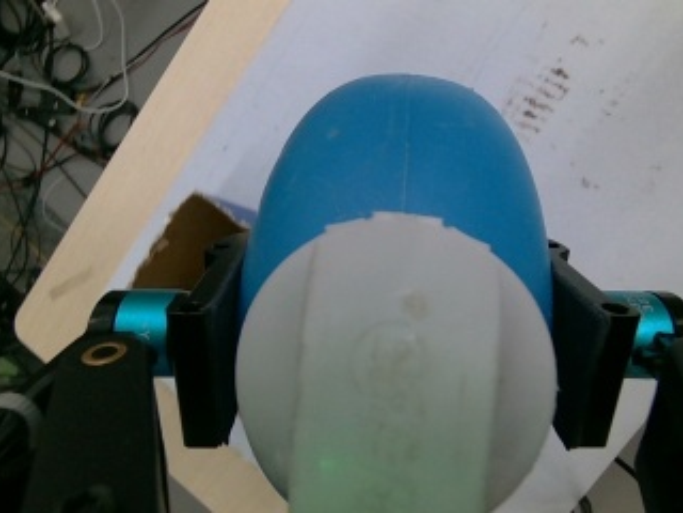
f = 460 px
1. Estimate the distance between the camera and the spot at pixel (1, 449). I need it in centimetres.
Approximately 6.2 centimetres.
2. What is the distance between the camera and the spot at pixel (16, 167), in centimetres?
The camera is 133.2 centimetres from the spot at pixel (16, 167).
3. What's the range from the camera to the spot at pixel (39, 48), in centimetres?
About 131.9 centimetres.
